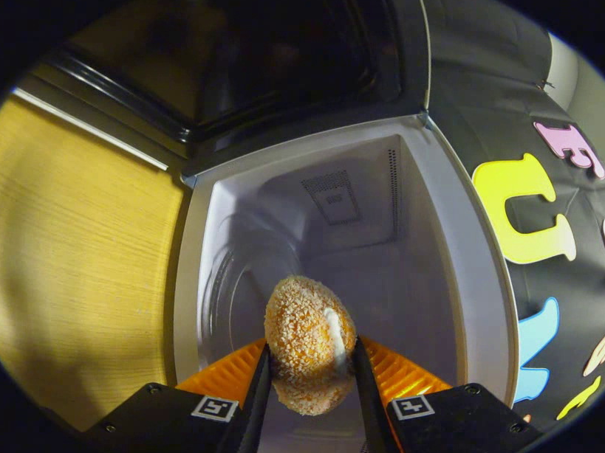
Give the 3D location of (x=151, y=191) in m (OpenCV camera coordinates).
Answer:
(-0.132, -0.037, 0.173)

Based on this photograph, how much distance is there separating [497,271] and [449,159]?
7.8 cm

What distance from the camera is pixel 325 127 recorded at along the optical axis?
0.16 meters

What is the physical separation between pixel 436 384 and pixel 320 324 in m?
0.07

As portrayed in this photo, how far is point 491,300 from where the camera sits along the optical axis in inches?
3.05

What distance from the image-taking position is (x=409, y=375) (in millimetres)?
77

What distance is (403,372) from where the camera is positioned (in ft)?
0.27

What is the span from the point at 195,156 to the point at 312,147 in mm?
96

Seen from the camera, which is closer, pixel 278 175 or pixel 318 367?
pixel 318 367

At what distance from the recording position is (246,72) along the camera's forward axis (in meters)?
0.12

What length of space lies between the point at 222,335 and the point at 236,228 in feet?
0.34

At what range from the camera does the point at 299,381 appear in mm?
95

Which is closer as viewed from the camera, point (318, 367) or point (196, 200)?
point (318, 367)

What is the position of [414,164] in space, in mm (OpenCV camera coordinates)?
(69, -45, 131)

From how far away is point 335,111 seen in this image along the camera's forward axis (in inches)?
5.58

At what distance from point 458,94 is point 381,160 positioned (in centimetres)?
64.7

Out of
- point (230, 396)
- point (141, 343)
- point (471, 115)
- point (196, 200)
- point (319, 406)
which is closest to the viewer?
point (230, 396)

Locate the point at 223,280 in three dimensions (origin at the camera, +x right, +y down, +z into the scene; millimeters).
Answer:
(-64, 48, 176)

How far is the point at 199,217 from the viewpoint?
0.597ft

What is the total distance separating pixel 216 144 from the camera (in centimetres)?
16.5

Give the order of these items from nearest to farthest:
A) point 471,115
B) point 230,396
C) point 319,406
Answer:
1. point 230,396
2. point 319,406
3. point 471,115

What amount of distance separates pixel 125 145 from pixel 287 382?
8.31 inches

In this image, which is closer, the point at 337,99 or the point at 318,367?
the point at 318,367
